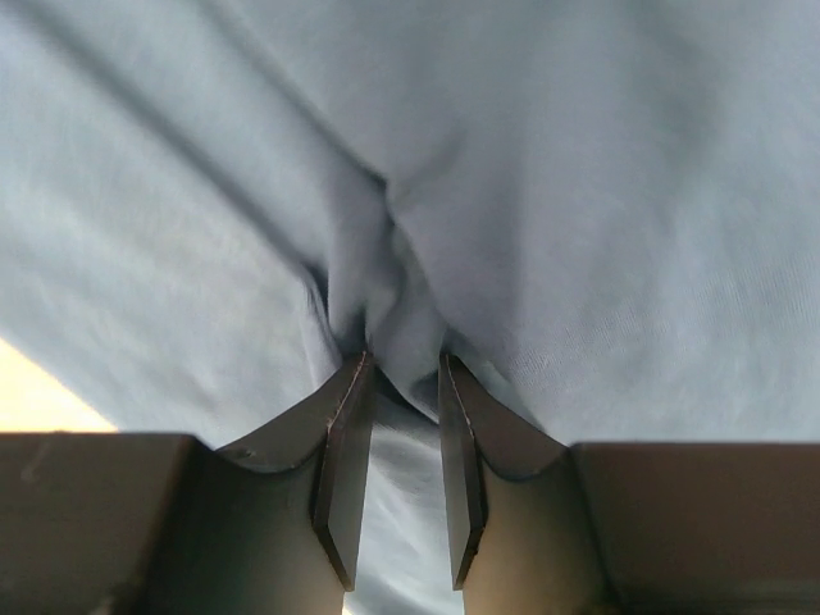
Relative to my fingertips, how far to the side is the blue-grey cloth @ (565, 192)?
Answer: Something like 3.8 cm right.
In the direction the gripper is pointing, how far off is the blue-grey cloth?
Answer: Close to 1.2 cm.
